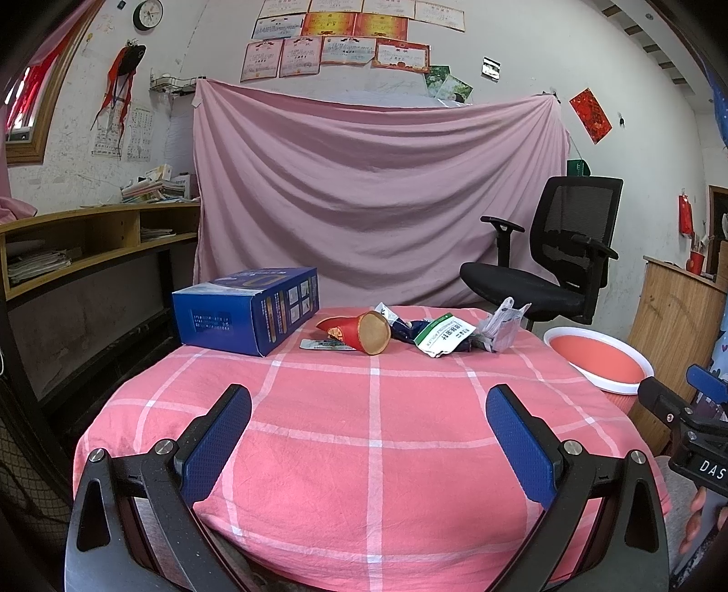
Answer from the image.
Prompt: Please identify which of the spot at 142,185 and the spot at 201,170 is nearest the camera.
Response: The spot at 142,185

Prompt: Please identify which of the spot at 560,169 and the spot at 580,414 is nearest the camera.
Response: The spot at 580,414

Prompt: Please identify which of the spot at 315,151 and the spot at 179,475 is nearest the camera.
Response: The spot at 179,475

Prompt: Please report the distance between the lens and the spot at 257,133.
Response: 0.987 metres

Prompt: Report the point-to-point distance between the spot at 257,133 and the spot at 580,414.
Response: 1.360 metres

